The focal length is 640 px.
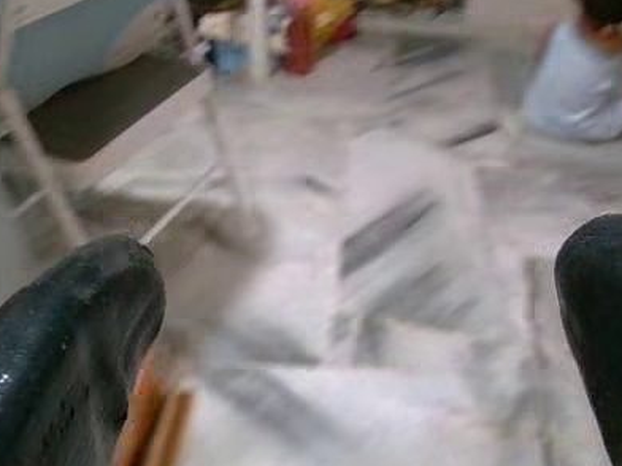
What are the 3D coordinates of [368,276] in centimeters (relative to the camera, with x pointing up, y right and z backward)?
(-8.5, 11.3, -126.7)

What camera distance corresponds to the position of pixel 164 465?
37.24 inches

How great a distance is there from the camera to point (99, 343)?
0.077 m

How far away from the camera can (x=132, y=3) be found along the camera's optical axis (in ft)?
3.185

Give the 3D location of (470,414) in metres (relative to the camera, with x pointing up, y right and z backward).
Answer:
(-0.285, 0.251, -1.014)

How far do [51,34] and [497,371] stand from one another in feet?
2.792

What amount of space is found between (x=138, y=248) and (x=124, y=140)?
0.891 metres

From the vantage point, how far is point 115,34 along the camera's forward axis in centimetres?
98.5

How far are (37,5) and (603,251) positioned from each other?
0.800m

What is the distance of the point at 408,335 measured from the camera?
3.762 feet

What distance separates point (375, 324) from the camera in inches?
45.97

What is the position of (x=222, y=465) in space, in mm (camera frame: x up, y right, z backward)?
(-342, -130, -946)

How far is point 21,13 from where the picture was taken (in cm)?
73.8

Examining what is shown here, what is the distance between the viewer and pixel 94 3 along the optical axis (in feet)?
2.870

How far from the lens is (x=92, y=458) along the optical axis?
0.254 feet
